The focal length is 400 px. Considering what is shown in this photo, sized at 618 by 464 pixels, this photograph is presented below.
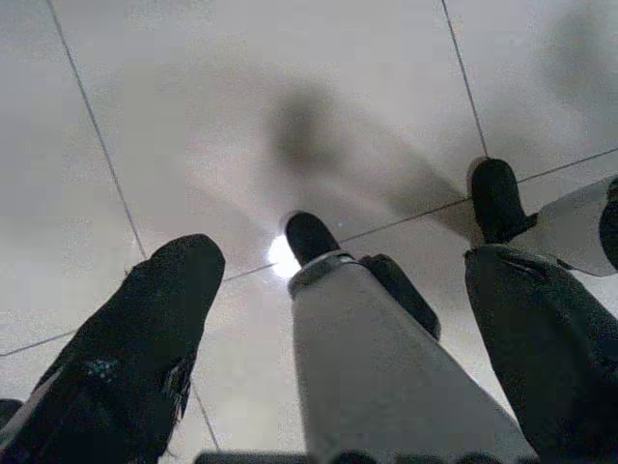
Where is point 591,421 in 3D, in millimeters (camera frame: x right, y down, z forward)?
(45, 30, 64)

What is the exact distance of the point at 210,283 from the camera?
9.5 centimetres

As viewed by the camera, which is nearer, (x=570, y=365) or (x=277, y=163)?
(x=570, y=365)

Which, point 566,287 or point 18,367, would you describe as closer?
point 566,287

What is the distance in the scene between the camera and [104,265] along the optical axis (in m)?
0.60

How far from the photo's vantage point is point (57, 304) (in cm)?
60.4

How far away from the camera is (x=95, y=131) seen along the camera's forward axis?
581 mm

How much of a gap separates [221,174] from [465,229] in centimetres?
39.3

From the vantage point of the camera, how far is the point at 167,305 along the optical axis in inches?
2.89

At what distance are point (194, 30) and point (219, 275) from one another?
0.58m

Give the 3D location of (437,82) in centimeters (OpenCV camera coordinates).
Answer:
(19.2, -23.3, 60.6)

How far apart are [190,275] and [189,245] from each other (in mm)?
11

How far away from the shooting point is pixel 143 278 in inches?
3.03

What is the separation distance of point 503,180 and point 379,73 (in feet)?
0.82

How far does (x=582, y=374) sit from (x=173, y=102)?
0.62m

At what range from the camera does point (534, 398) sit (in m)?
0.08

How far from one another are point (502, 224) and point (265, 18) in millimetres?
468

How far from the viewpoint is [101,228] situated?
0.59 metres

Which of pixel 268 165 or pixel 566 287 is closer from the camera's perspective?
pixel 566 287

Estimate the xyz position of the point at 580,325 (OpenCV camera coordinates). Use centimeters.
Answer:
(4.5, 1.5, 6.6)

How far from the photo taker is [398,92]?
604 mm
